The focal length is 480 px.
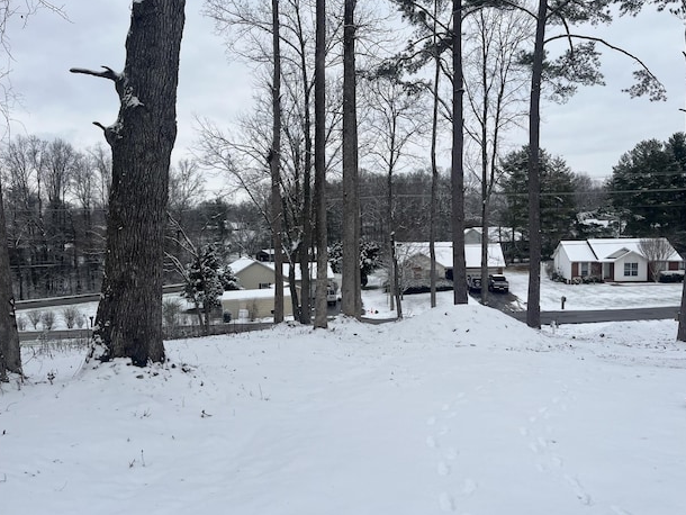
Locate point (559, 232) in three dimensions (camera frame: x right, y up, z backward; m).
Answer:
(20.36, 2.38, -45.25)

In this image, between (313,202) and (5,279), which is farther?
(313,202)

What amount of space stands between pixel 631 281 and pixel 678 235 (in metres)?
5.59

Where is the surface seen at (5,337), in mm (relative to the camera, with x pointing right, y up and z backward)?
(-3606, -858, -5137)

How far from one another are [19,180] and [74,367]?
4005 cm

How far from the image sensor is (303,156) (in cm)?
1767

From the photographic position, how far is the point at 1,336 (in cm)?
505

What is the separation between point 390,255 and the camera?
97.4ft

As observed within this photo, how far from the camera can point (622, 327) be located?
16686mm

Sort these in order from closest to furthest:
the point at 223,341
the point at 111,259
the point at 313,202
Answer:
1. the point at 111,259
2. the point at 223,341
3. the point at 313,202

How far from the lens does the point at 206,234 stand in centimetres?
4656

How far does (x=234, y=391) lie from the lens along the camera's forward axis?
5.44 meters

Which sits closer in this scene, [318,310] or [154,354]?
[154,354]

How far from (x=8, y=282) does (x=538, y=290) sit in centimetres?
1270

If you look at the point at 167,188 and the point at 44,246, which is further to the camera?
the point at 44,246

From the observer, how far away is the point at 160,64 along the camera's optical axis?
207 inches

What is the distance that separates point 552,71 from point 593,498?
14.2 meters

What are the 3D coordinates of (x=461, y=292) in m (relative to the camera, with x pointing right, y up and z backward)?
(3.20, -0.95, -12.96)

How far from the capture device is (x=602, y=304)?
3036cm

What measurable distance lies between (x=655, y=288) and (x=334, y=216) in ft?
84.2

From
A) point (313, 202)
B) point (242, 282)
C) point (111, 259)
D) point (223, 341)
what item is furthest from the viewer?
point (242, 282)

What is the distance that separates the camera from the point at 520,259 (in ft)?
159

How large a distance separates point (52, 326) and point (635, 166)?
1761 inches
